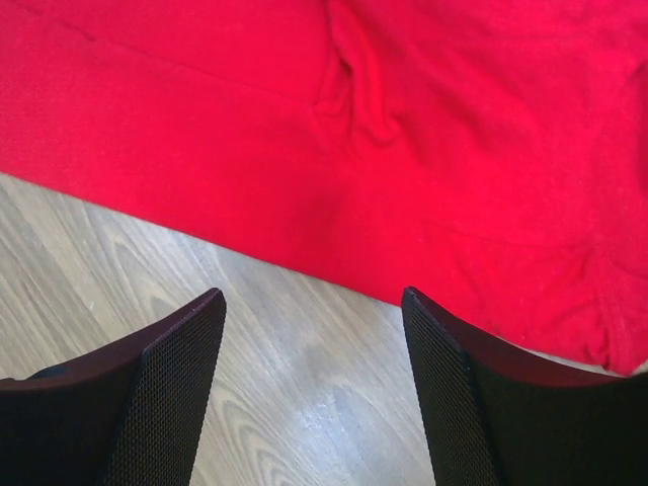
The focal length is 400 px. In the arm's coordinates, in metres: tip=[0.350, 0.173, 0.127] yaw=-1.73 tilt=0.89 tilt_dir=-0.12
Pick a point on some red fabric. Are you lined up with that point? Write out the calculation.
Red fabric: at (451, 149)
Where the gripper would land, going straight down: (327, 278)
Offset right in the image ~ 0.079 m
Offset up in the image ~ 0.081 m
Image right, in the arm's axes = (cos(yaw), sin(yaw)) = (cos(-1.73), sin(-1.73)) = (-0.159, -0.987)
Image up, in the arm's axes = (-sin(yaw), cos(yaw)) = (0.987, -0.159)
Move = offset right * image right + offset up * image up = 0.079 * (-0.159, -0.987) + 0.081 * (0.987, -0.159) = (0.067, -0.091) m
New position = tip + move = (0.350, 0.173) + (0.067, -0.091) = (0.417, 0.082) m
Length of the move = sqrt(0.067**2 + (-0.091)**2) = 0.113 m
Lined up (within 0.02 m)? 0.113 >= 0.02, so no
